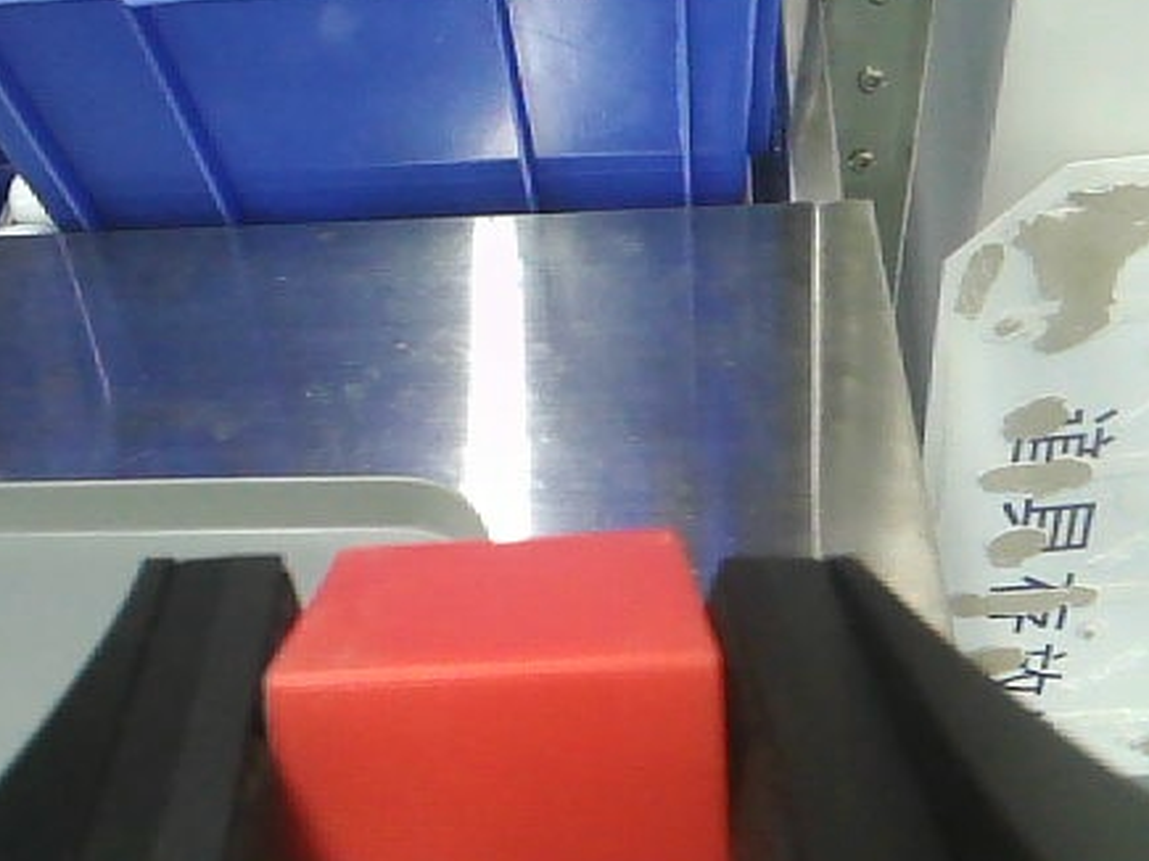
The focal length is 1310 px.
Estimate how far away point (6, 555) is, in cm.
44.7
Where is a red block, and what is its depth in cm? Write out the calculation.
Position in the image: (500, 722)
Edge pixels: (282, 773), (722, 750)
Span in the image = sqrt((722 - 282)**2 + (773 - 750)**2) = 441 px
True span ~ 3.3 cm
Distance = focal length * true span / span in the image = 1310 * 3.3 / 441 = 9.8 cm
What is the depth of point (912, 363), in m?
0.901
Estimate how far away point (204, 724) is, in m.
0.092
